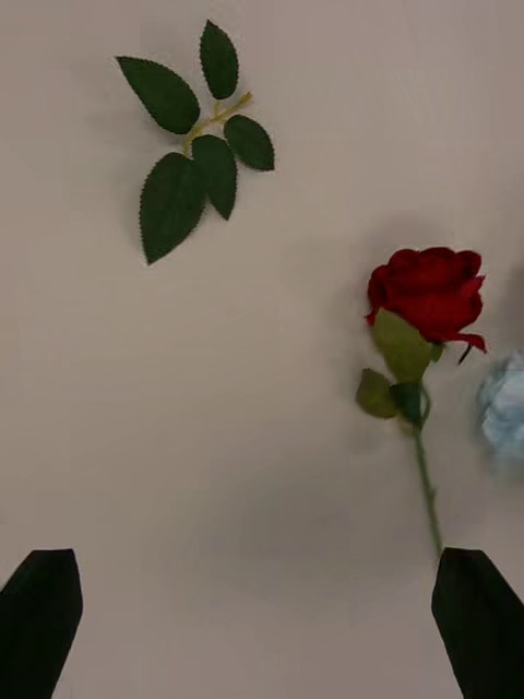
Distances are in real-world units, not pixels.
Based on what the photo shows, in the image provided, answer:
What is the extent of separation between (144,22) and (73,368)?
0.819 ft

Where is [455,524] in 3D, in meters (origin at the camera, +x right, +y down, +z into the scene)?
(0.174, 0.156, 0.377)

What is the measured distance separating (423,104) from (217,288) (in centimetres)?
23.4

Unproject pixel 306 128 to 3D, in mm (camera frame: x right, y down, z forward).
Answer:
(36, -172, 331)

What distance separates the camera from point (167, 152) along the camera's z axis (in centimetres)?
30.6

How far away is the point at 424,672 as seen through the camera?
14.79 inches

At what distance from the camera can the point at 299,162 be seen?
0.33 meters

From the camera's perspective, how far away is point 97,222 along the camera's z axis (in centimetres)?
29.7

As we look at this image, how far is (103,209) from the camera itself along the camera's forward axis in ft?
0.98

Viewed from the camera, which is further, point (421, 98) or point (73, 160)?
point (421, 98)

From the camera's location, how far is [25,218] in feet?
0.94

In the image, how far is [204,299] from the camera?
1.040ft

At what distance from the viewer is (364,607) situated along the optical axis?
0.36m

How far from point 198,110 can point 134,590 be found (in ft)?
1.14

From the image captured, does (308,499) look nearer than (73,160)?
No

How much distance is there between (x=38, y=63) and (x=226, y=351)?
0.23 meters
